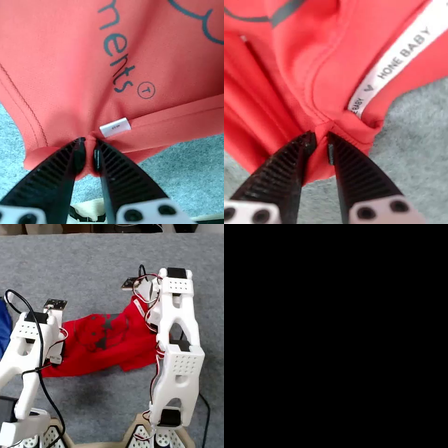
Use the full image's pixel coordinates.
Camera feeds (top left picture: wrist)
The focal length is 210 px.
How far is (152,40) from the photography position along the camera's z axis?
5.01 inches

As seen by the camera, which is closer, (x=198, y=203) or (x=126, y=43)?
(x=126, y=43)

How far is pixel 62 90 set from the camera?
0.14 meters

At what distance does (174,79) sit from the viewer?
0.14m

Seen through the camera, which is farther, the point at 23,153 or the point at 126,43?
the point at 23,153

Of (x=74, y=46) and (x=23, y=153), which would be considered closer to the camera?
(x=74, y=46)

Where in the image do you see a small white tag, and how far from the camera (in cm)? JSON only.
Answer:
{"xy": [115, 126], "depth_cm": 14.7}

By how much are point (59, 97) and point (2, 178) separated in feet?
0.34

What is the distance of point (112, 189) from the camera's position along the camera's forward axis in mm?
89

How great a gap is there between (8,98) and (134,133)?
0.09 metres

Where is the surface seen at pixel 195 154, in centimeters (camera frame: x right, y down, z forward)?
(6.9, 3.5, 18.3)

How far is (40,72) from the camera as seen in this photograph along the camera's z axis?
13.3 centimetres

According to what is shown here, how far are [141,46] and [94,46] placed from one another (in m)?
0.03

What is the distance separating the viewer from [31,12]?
11.3cm

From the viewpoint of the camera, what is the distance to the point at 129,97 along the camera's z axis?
0.14 metres

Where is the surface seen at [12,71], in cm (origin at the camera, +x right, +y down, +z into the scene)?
(-6.3, -2.6, 13.1)

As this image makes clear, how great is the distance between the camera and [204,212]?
0.754ft

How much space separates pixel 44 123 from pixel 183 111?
0.315ft
